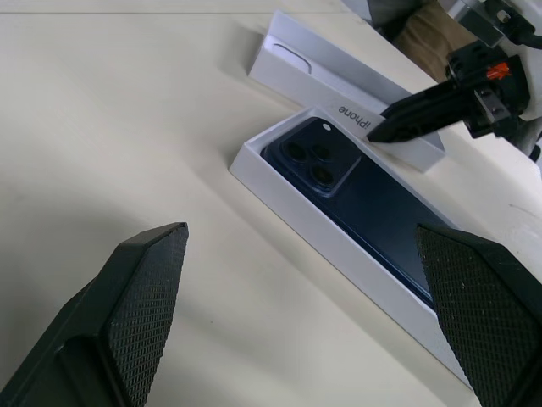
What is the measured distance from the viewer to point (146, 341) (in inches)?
2.75

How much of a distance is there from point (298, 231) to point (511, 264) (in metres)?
0.111

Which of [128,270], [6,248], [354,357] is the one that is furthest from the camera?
[354,357]

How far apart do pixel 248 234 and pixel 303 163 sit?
0.162 ft

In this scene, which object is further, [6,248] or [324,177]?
[324,177]

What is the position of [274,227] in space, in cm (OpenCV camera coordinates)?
(0.1, 1.2, 16.9)

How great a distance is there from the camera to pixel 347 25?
56.7cm

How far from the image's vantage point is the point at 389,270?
0.162 m

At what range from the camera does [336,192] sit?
0.579 feet

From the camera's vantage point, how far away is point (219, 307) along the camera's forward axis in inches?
5.01

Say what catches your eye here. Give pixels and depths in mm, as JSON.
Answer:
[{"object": "white box", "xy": [292, 214], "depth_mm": 170}, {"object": "lid", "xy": [397, 147], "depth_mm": 284}]

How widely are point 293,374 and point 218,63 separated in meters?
0.218

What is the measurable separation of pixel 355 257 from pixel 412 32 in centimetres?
78.4

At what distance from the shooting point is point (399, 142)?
277mm

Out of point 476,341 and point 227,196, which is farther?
point 227,196

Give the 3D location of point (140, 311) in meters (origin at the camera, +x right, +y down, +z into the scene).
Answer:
(-0.027, 0.022, 0.067)

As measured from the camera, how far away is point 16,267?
0.105 m

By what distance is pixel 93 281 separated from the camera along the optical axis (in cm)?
6.5
